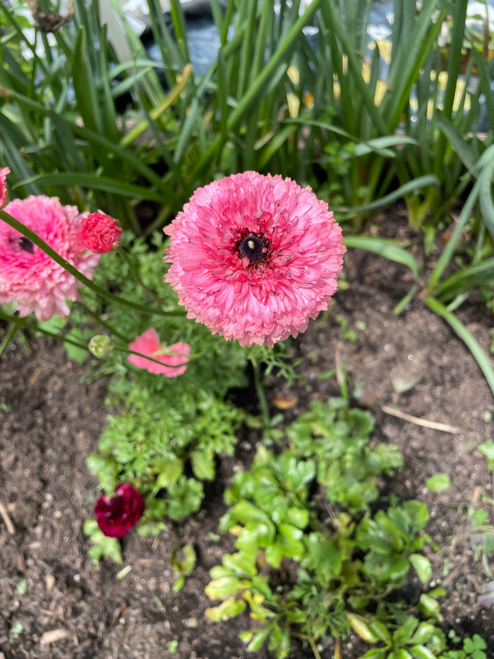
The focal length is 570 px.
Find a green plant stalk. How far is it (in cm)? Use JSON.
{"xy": [453, 238], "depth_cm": 44.1}
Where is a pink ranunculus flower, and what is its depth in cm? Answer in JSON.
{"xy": [254, 257], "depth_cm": 30.4}
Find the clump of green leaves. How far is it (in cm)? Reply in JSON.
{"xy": [158, 405], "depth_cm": 43.1}
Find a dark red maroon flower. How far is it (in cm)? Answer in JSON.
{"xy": [119, 511], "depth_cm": 39.8}
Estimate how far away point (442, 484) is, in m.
0.435
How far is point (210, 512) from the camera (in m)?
0.451
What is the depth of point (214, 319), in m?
0.297
